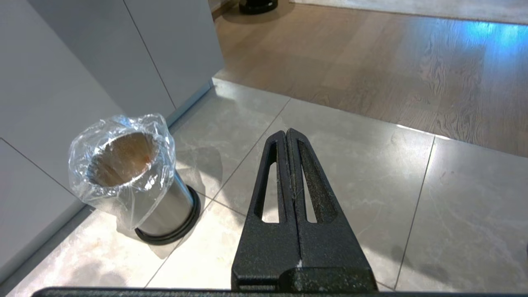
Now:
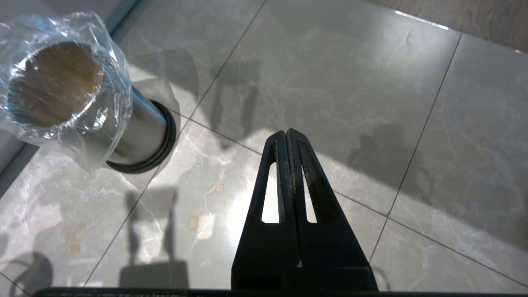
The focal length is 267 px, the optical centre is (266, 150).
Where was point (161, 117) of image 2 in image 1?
[190, 197]
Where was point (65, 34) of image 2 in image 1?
[136, 128]
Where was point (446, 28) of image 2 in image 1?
[422, 131]
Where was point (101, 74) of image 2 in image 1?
[157, 151]
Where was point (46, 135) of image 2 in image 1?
[109, 192]
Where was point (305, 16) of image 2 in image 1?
[309, 124]
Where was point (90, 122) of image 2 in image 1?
[143, 184]
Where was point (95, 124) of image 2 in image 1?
[146, 186]
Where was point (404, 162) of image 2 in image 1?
[402, 237]
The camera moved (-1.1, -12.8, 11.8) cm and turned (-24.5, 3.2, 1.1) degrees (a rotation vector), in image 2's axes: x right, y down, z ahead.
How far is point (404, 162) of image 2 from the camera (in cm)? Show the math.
In image 1: (402, 237)
Lens distortion: small
Without the rotation = (402, 237) rotated by (24.5, -3.2, -1.1) degrees = (379, 117)
Parallax in y = 117 - 162 = -45 px
Pixels from centre = 117 - 150 = -33 px
Depth = (focal length * move down - pixels from centre * move ahead) / parallax = (267 * (-12.8) - (-33) * 11.8) / (-45) = (-3417.6 - (-389.4)) / (-45) = -3028.2 / (-45) = 67.3 cm
